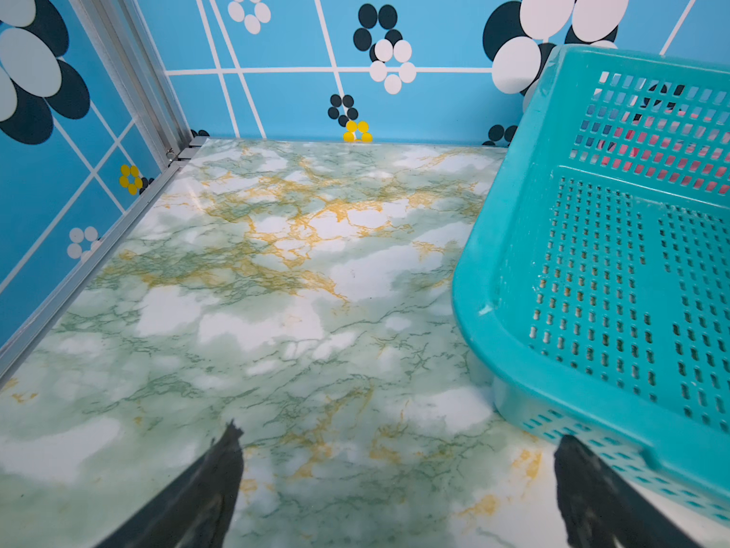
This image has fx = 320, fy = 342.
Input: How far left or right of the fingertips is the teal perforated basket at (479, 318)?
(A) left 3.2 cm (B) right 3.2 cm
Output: B
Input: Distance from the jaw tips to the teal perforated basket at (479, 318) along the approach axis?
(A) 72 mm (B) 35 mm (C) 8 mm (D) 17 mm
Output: B
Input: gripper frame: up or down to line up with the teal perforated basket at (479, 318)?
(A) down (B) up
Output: B
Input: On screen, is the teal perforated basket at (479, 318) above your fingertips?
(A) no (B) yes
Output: B
